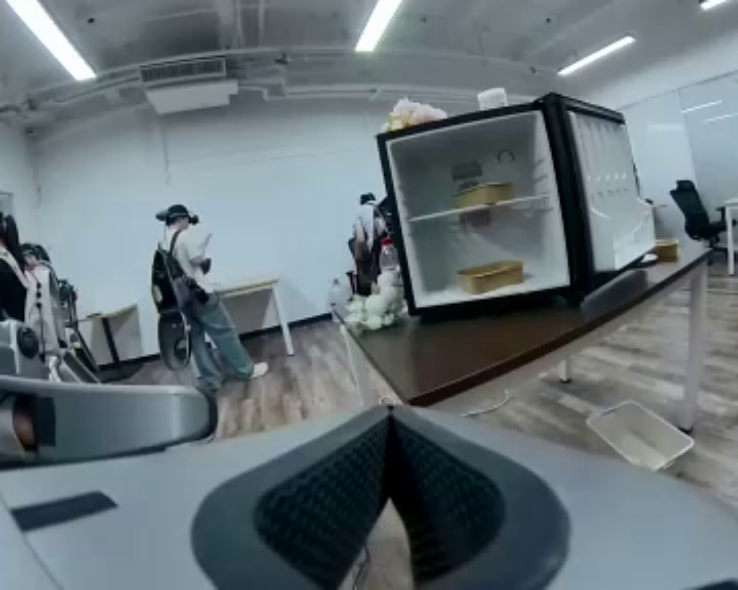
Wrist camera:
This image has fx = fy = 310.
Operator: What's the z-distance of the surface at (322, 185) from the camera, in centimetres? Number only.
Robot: 371.4
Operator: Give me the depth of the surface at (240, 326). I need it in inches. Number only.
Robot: 143.1
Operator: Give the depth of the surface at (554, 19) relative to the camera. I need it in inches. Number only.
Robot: 114.0
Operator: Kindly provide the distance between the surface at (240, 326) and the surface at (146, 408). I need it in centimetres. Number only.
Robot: 381.0
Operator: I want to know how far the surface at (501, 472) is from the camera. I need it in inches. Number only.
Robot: 2.7
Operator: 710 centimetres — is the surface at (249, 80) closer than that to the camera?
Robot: Yes.
